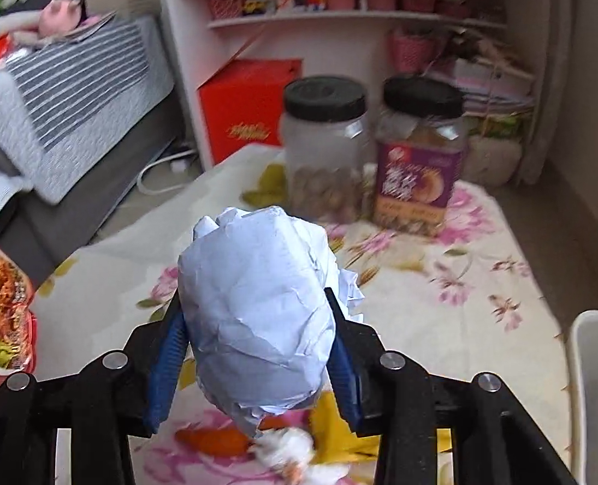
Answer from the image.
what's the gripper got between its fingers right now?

a crumpled wad of white paper

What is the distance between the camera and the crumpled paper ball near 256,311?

Approximately 3.5 in.

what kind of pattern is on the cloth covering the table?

pink flowers with leaves

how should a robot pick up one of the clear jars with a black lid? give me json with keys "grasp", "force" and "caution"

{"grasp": "around the sides of the jar body, below the lid", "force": "firm but moderate", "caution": "keep it upright and don't lift by the lid in case it's loose"}

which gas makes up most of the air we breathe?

nitrogen

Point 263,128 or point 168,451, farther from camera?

It's point 263,128.

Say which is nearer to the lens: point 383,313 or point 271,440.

Point 271,440 is in front.

